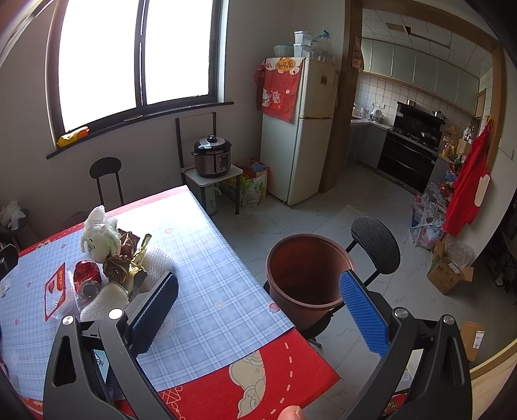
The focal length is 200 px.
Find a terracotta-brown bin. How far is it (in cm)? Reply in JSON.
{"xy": [306, 266], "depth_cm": 65.8}
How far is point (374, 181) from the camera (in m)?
2.589
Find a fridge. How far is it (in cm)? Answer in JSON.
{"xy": [293, 148], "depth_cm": 158.6}
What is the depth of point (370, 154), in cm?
279.2
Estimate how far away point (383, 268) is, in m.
0.530
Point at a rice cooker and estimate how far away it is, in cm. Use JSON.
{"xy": [210, 152], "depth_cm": 129.7}
